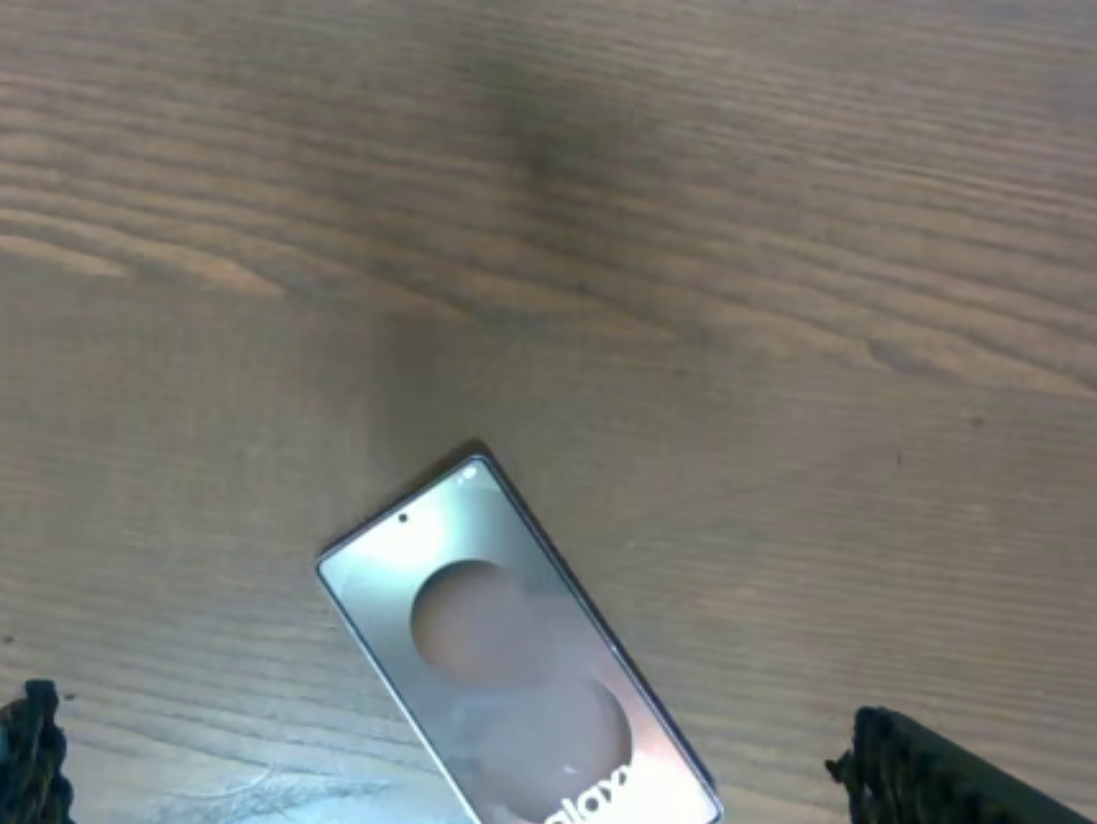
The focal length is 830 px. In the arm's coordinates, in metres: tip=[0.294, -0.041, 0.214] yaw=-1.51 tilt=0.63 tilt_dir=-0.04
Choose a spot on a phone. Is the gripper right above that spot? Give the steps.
Phone: pixel (563, 756)
Spot straight below the gripper: (427, 652)
Offset right in the picture ≈ 0.051 m
Offset up in the picture ≈ -0.037 m
Picture right, in the arm's axes = (cos(yaw), sin(yaw)) = (cos(-1.51), sin(-1.51)) = (0.061, -0.998)
Picture up, in the arm's axes = (-sin(yaw), cos(yaw)) = (0.998, 0.061)
Move = offset right × picture right + offset up × picture up = 0.051 × (0.061, -0.998) + (-0.037) × (0.998, 0.061) = (-0.034, -0.053) m
Goal = tip + move = (0.294, -0.041) + (-0.034, -0.053) = (0.260, -0.094) m
Length of the move = √((-0.034)² + (-0.053)²) = 0.063 m
Lined up (within 0.02 m)? 0.063 ≥ 0.02, so no
